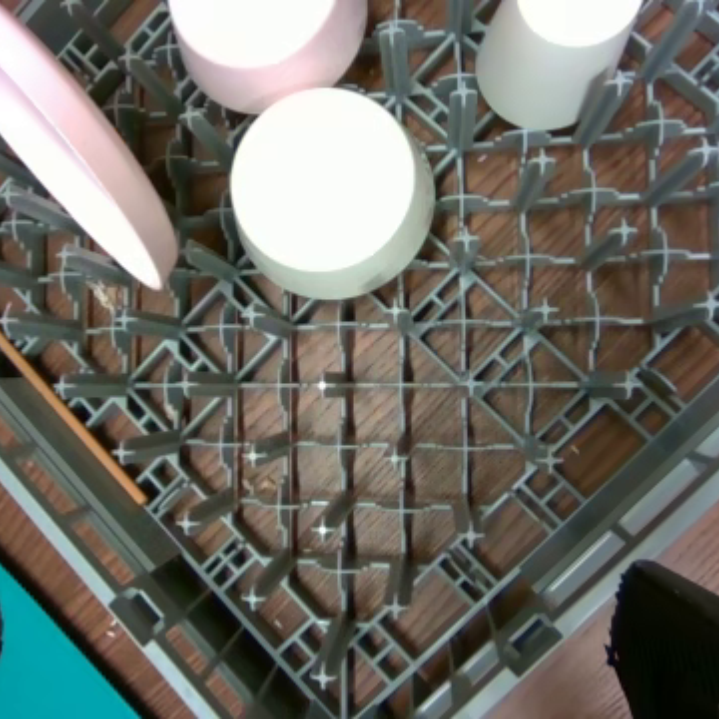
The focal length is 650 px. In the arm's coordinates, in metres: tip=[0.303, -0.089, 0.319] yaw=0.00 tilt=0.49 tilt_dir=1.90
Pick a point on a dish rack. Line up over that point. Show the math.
Dish rack: pixel (414, 452)
Going straight down, the gripper lands at: (392, 428)
Offset right in the picture ≈ 0.014 m
Offset up in the picture ≈ -0.015 m
Picture right, in the arm's axes = (cos(yaw), sin(yaw)) = (cos(0.00), sin(0.00)) = (1.000, 0.000)
Picture up, in the arm's axes = (-sin(yaw), cos(yaw)) = (0.000, 1.000)
Move = offset right × picture right + offset up × picture up = 0.014 × (1.000, 0.000) + (-0.015) × (0.000, 1.000) = (0.014, -0.015) m
Target = tip + move = (0.303, -0.089) + (0.014, -0.015) = (0.317, -0.104) m
Distance to move = √(0.014² + (-0.015)²) = 0.021 m
Lined up already (within 0.02 m)? 0.021 ≥ 0.02, so no
